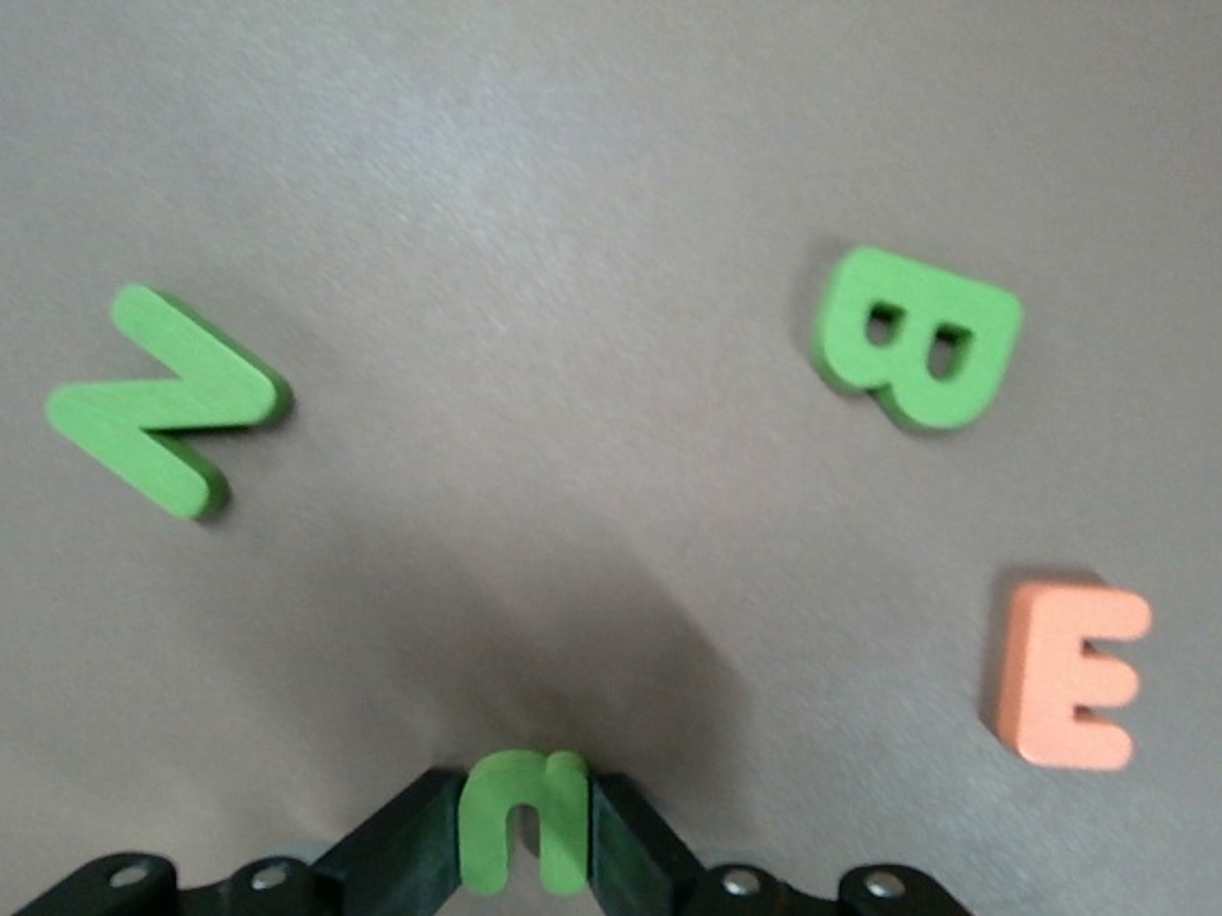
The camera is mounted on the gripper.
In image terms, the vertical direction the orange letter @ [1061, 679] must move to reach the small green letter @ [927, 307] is up.
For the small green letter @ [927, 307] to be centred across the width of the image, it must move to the left.
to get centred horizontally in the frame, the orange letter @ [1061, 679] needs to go left.
